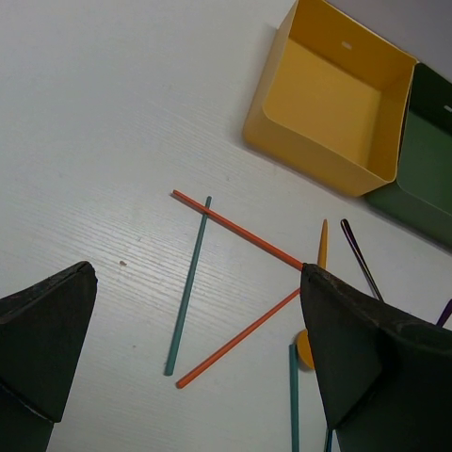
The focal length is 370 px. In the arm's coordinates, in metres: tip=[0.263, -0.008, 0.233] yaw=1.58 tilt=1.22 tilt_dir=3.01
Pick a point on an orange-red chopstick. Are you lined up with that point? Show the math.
Orange-red chopstick: pixel (217, 355)
Spot straight below the gripper: (120, 315)
Offset right in the picture ≈ 0.097 m
Offset up in the picture ≈ -0.035 m
Picture right, in the arm's axes = (cos(yaw), sin(yaw)) = (cos(1.58), sin(1.58)) = (-0.009, 1.000)
Picture up, in the arm's axes = (-sin(yaw), cos(yaw)) = (-1.000, -0.009)
Move = offset right * picture right + offset up * picture up = 0.097 * (-0.009, 1.000) + (-0.035) * (-1.000, -0.009) = (0.034, 0.097) m
Goal = tip + move = (0.263, -0.008) + (0.034, 0.097) = (0.297, 0.089) m
Distance to move = sqrt(0.034^2 + 0.097^2) = 0.103 m
Lined up (within 0.02 m)? 0.103 >= 0.02, so no
